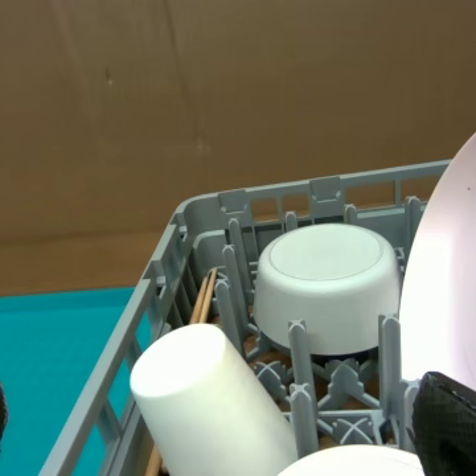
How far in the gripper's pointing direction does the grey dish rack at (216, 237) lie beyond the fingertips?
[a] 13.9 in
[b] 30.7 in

a

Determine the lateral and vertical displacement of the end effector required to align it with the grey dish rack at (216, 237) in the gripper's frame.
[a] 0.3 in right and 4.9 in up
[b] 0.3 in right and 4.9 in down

b

